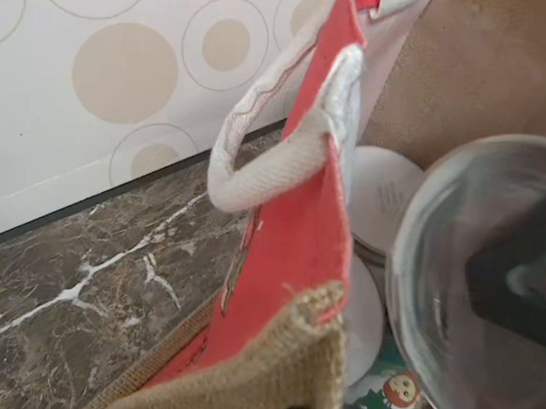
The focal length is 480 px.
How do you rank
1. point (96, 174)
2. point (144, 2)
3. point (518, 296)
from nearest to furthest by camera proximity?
1. point (518, 296)
2. point (144, 2)
3. point (96, 174)

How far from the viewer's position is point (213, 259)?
45.5cm

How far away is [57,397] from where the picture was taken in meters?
0.38

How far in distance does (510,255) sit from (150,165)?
0.50m

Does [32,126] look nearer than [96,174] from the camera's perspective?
Yes

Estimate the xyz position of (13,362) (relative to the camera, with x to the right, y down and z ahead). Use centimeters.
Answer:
(-19.8, 11.2, 40.6)

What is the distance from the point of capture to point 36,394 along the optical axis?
0.39m

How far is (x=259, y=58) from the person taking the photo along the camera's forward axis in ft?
1.86

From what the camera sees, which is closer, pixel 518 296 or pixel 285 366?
pixel 285 366

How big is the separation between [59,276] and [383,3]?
382 millimetres

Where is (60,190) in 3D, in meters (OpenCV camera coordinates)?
(-0.224, -0.017, 0.541)

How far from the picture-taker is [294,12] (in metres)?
0.55

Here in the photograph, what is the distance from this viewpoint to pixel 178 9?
19.39 inches

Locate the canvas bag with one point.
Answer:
(478, 67)

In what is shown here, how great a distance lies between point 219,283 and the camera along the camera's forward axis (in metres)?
0.44

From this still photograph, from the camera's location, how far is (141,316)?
422 mm

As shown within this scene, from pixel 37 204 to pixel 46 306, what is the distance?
14.0 centimetres

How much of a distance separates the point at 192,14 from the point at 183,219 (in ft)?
0.66
